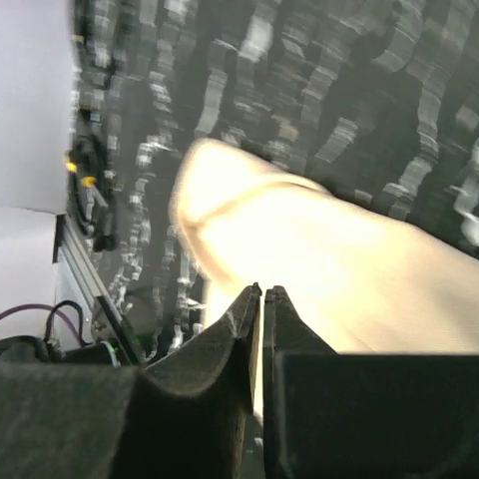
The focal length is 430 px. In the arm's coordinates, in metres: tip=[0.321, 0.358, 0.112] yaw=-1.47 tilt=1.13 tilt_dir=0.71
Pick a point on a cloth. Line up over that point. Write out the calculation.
Cloth: pixel (392, 293)
Spot straight below the gripper: (394, 277)
Offset right in the picture ≈ -0.002 m
Offset up in the picture ≈ -0.008 m
Picture right, in the arm's axes = (cos(yaw), sin(yaw)) = (cos(-1.47), sin(-1.47)) = (0.101, -0.995)
Picture up, in the arm's axes = (-sin(yaw), cos(yaw)) = (0.995, 0.101)
Move = offset right * picture right + offset up * picture up = -0.002 * (0.101, -0.995) + (-0.008) * (0.995, 0.101) = (-0.008, 0.001) m
Goal = tip + move = (0.321, 0.358) + (-0.008, 0.001) = (0.313, 0.359) m
Distance to move = sqrt((-0.008)^2 + 0.001^2) = 0.008 m
Lined up to begin with (within 0.02 m)? 0.008 < 0.02, so yes
